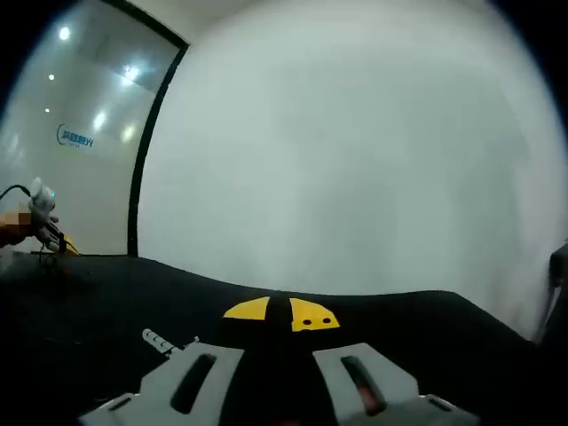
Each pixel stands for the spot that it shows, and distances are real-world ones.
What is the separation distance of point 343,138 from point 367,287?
353 millimetres

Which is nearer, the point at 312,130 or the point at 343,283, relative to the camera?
the point at 343,283

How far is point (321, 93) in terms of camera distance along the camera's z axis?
1.444ft

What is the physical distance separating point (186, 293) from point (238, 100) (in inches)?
24.12

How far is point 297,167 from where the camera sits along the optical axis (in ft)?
1.49

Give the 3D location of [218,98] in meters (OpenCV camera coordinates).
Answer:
(-0.248, -0.441, 0.601)

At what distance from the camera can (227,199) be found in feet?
1.74

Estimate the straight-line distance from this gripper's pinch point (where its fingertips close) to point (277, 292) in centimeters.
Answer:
33.1

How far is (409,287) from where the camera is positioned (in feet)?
1.06

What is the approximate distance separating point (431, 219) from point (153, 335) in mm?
538

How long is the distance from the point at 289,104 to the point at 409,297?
0.58 metres

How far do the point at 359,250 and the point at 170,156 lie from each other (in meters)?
0.78

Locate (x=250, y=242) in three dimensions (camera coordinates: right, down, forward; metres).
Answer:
(-0.084, 0.083, 0.486)

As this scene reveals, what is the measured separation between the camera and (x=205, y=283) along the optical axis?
46.8 centimetres

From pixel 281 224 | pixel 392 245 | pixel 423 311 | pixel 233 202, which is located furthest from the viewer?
pixel 233 202

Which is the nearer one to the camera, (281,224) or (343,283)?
(343,283)

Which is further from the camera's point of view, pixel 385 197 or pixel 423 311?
pixel 385 197

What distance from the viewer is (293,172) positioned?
456 mm

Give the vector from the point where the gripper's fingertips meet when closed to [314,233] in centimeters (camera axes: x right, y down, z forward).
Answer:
(6.2, -0.4, 29.6)

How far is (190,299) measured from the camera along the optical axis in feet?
1.10

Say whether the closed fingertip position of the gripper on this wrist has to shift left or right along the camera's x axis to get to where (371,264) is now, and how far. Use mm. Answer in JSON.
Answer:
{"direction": "right", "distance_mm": 184}

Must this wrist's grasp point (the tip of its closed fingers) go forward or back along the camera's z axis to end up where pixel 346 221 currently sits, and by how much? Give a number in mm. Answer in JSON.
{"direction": "forward", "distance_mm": 269}

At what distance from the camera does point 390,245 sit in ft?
1.16

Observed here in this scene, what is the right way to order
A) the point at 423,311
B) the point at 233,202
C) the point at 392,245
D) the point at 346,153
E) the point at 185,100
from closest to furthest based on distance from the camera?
the point at 423,311 < the point at 392,245 < the point at 346,153 < the point at 233,202 < the point at 185,100

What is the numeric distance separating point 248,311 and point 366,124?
0.46 metres

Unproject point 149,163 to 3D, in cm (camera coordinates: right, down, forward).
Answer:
(-67.6, -24.2, 75.4)

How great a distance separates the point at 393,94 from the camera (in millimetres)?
358
